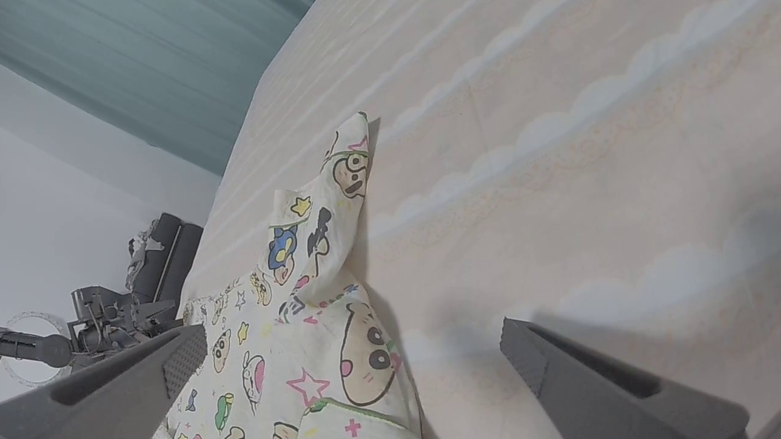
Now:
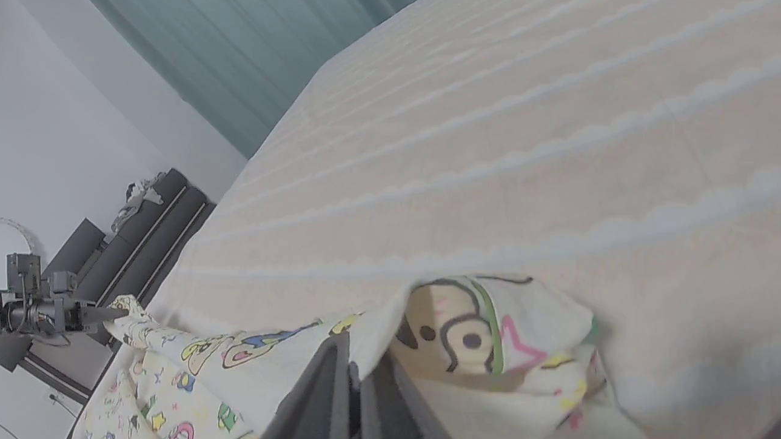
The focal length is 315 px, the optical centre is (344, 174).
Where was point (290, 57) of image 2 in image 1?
[234, 75]
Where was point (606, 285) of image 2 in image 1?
[400, 258]
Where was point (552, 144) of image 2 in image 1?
[383, 133]
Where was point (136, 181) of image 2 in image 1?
[134, 236]
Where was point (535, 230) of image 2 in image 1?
[365, 218]
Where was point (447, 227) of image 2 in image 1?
hidden
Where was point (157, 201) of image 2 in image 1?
[159, 247]
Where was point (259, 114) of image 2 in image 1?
[226, 136]
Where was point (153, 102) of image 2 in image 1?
[124, 158]
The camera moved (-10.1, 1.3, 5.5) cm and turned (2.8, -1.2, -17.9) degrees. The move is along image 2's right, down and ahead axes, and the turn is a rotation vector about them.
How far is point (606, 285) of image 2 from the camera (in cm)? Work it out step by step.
In image 1: (400, 258)
Lens distortion: too large to triangulate
Depth ≈ 11.3 cm
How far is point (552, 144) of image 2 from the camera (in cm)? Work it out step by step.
In image 1: (383, 133)
Lens distortion: too large to triangulate
Depth ≈ 19.3 cm
